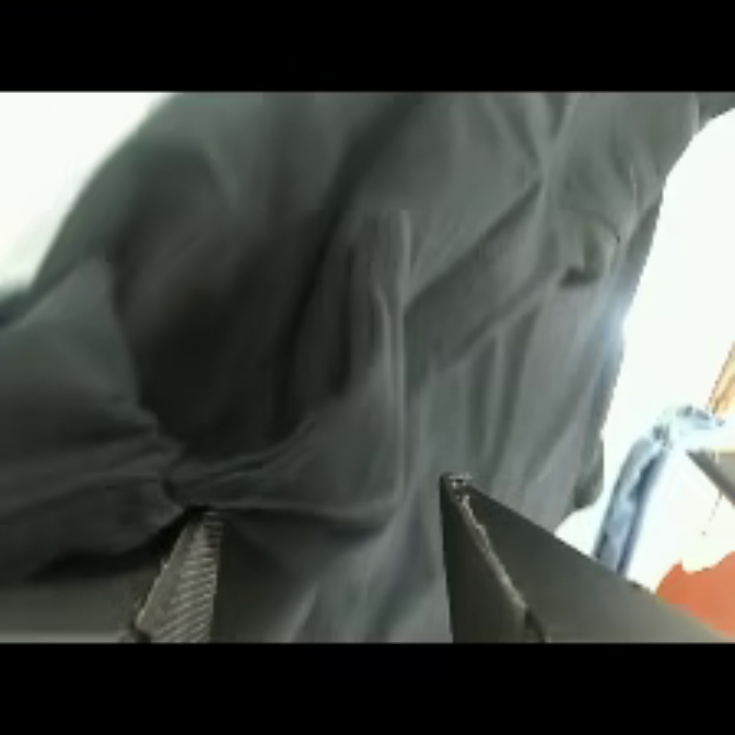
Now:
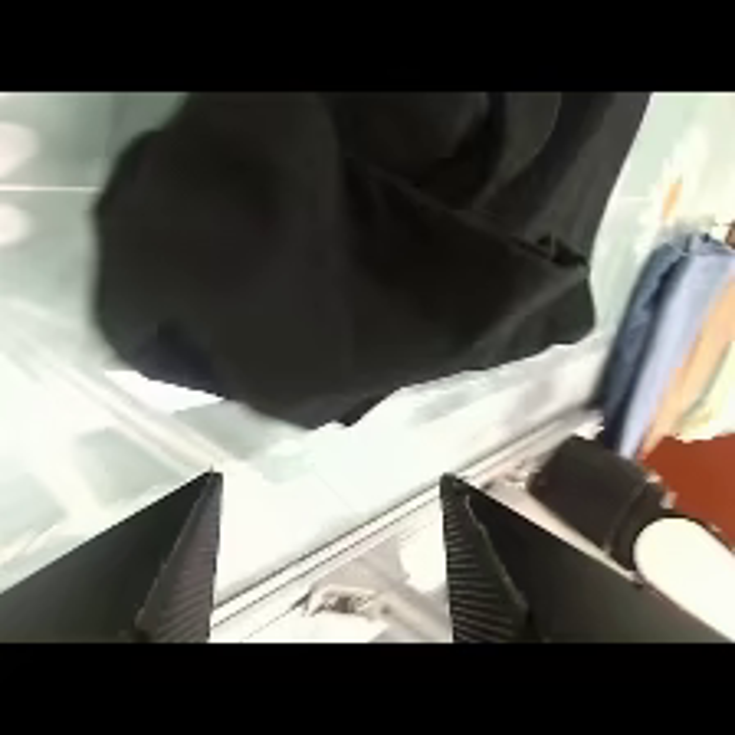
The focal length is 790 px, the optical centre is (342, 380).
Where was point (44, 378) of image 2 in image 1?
out of view
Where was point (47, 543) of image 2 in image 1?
out of view
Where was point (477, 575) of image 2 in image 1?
on the gripper
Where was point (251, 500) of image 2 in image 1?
out of view
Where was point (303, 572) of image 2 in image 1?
out of view
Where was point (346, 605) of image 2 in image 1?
out of view
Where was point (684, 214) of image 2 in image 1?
[663, 402]
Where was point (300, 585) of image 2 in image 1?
out of view
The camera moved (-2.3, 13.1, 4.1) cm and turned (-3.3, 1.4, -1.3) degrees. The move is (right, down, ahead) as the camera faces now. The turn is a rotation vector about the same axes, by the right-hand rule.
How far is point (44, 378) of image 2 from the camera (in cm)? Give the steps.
Match in image 1: out of view, so can't triangulate
Estimated depth ≈ 23.0 cm
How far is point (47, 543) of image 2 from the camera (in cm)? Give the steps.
Match in image 1: out of view, so can't triangulate
Estimated depth ≈ 25.5 cm
